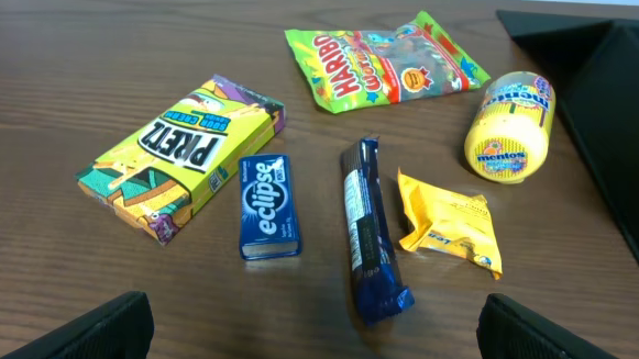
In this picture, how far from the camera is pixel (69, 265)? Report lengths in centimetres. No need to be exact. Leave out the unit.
23
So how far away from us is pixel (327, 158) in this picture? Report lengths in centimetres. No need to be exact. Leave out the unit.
31
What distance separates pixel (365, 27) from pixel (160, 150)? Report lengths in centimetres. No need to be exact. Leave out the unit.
32
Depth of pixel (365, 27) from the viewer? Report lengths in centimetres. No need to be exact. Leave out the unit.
47
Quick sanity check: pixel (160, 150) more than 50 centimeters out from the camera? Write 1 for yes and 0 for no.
0
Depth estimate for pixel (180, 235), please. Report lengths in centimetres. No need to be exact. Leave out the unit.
25
